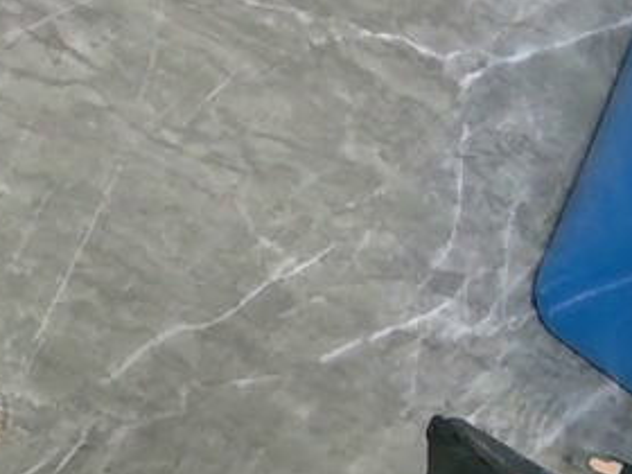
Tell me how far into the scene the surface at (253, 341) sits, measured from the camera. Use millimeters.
398
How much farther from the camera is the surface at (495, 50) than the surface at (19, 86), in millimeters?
132
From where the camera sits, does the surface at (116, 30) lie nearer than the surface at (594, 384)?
Yes.
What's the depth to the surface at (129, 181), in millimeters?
393
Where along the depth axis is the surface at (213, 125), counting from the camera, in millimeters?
420
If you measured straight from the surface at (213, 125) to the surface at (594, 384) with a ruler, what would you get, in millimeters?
243
